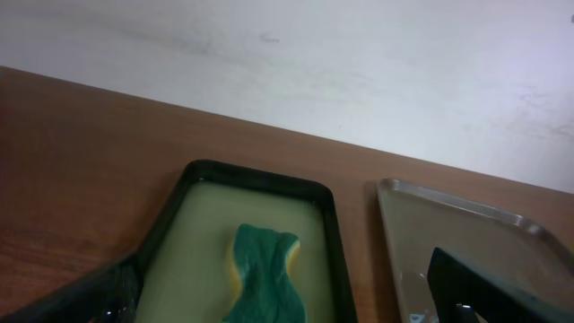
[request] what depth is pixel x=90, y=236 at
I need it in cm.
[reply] 28.6 cm
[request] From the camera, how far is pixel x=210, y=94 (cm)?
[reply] 60.0 cm
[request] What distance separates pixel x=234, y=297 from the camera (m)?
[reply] 0.258 m
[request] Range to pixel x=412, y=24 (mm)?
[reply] 530 mm
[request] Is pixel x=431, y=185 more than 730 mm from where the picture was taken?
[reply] nope
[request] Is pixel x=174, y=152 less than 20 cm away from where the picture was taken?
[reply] nope
